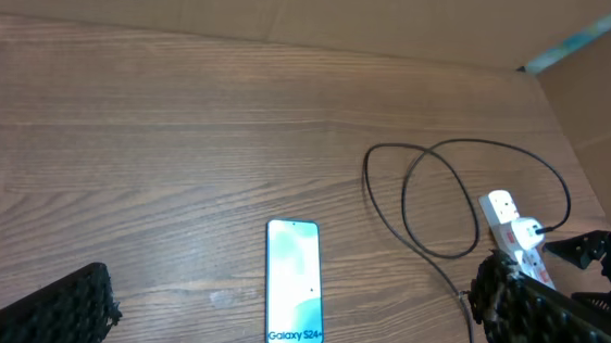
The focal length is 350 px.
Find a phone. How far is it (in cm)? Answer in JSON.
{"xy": [292, 264], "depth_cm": 46.6}
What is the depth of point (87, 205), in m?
0.413
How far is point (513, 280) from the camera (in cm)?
7.7
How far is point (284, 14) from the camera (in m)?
0.566
